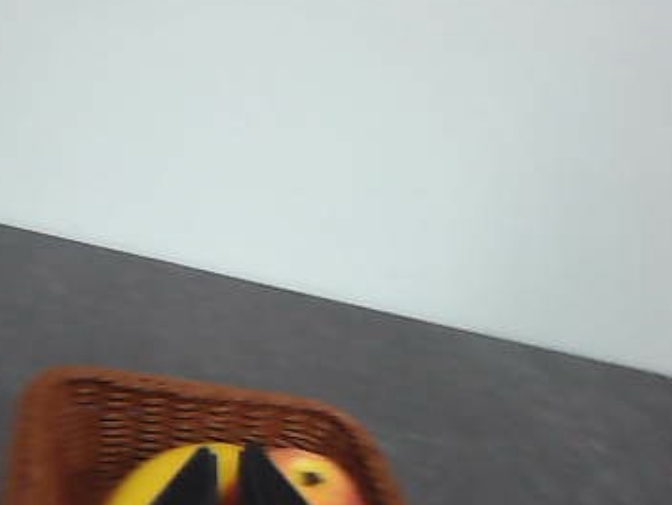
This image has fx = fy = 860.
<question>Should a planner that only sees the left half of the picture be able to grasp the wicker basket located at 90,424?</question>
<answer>Yes</answer>
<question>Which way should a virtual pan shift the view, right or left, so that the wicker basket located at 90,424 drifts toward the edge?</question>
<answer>Right</answer>
